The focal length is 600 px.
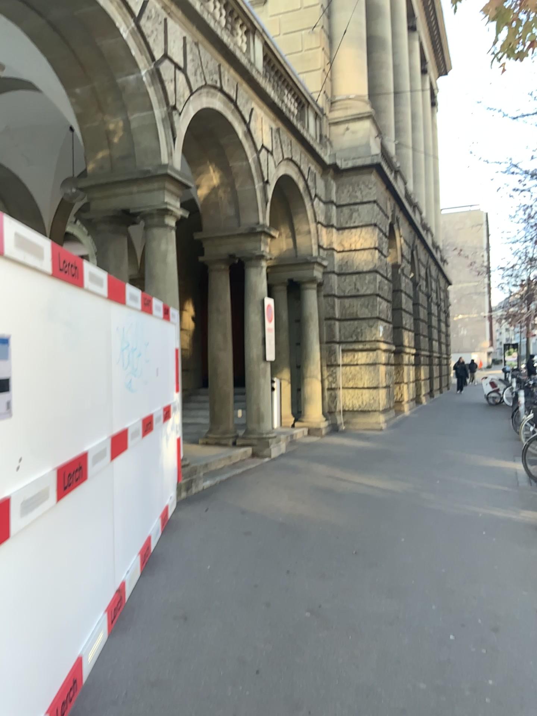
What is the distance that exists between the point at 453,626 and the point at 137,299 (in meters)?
3.16

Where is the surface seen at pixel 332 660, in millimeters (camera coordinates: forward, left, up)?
(3092, -338, -1601)

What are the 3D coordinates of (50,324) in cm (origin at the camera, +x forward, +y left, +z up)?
(251, 91, 11)

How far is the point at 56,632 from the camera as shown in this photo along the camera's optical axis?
257 cm

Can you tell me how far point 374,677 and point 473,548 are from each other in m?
2.11

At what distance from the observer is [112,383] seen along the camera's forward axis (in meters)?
3.62

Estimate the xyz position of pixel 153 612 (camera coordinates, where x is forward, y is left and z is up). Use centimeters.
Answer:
(366, 69, -160)

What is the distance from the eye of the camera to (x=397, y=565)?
4.40 metres

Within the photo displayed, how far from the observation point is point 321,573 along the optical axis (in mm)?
4258

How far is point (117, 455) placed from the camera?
3775 mm

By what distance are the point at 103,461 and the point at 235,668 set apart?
4.29 feet

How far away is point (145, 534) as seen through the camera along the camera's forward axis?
187 inches

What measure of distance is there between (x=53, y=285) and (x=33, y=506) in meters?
0.92

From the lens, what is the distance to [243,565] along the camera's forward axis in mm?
4430

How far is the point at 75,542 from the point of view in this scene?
288cm

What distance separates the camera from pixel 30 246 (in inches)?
89.1
